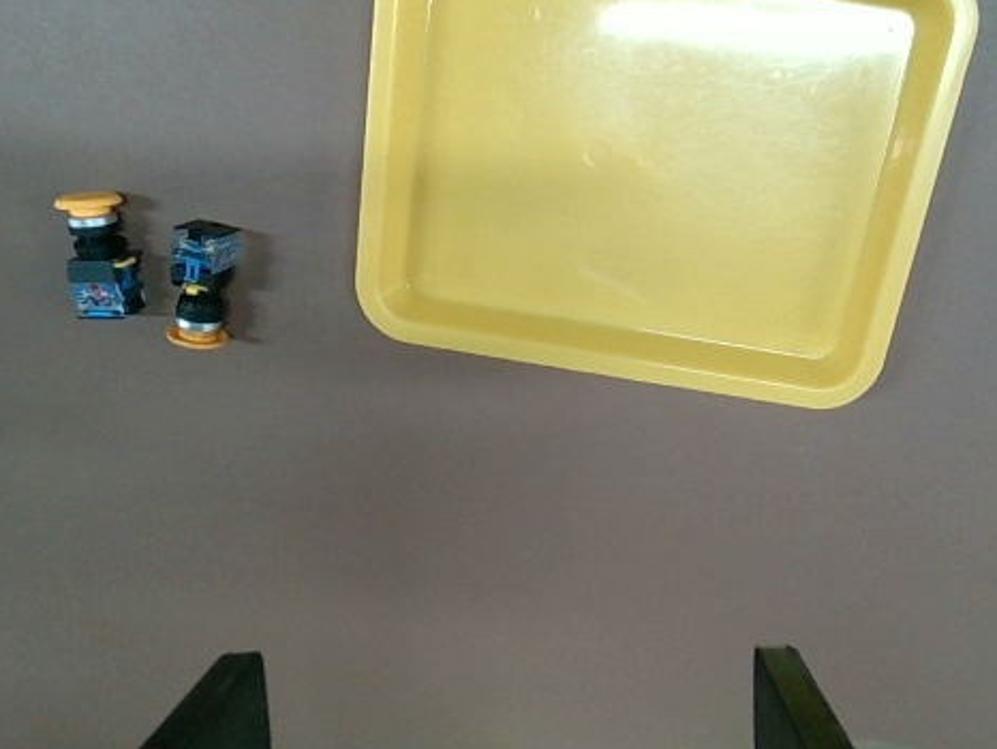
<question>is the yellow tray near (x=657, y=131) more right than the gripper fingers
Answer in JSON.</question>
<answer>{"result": true}</answer>
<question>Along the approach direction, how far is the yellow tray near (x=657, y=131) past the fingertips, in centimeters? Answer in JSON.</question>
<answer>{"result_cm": 35.8}</answer>
